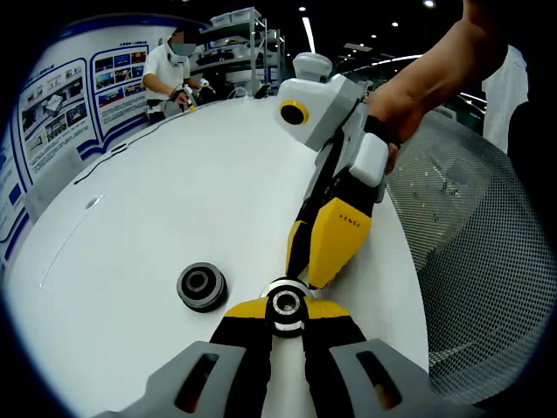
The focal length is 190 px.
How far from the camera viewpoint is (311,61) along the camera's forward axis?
0.401ft

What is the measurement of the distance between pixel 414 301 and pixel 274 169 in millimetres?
273

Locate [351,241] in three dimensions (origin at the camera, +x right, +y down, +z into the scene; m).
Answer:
(0.041, 0.018, 0.097)

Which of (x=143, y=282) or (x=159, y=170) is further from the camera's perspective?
(x=159, y=170)

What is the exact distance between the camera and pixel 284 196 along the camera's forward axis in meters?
0.246

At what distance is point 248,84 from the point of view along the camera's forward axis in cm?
214.7

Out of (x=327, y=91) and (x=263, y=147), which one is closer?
(x=327, y=91)

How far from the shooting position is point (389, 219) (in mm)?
206

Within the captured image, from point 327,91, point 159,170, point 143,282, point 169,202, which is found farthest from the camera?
point 159,170

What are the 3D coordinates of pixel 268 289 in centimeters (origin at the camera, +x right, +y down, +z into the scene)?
(-0.8, 5.9, 12.9)

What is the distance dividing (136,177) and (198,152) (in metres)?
0.160

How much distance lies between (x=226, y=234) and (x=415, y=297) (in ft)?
0.675

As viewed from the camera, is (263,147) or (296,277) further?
(263,147)

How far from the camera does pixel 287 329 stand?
10.5cm

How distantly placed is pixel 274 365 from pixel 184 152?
0.459 m

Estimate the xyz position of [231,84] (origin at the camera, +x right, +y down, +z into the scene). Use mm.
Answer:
(-709, -1853, 2244)

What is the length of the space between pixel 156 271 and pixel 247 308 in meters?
0.128

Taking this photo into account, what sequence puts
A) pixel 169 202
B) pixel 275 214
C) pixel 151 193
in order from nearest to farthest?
pixel 275 214
pixel 169 202
pixel 151 193

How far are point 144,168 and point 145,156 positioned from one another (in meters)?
0.107

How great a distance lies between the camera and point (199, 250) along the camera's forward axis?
0.180 meters

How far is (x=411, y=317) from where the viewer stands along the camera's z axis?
109mm

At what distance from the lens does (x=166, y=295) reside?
13.7 centimetres

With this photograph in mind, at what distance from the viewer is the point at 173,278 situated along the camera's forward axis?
15.2 cm
